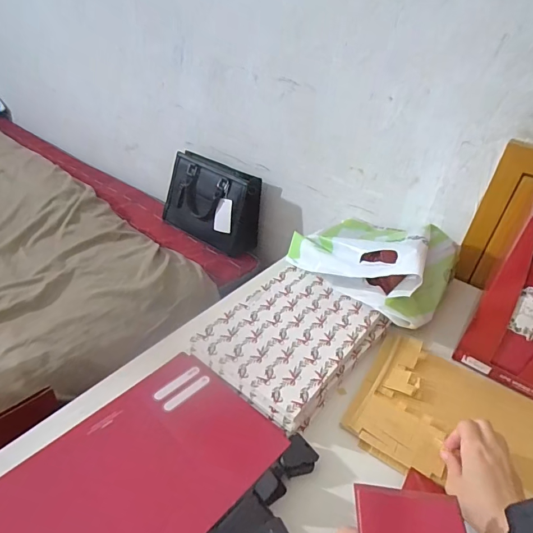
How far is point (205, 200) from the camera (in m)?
0.994
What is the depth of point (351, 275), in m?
0.605
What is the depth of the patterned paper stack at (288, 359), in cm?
55.6
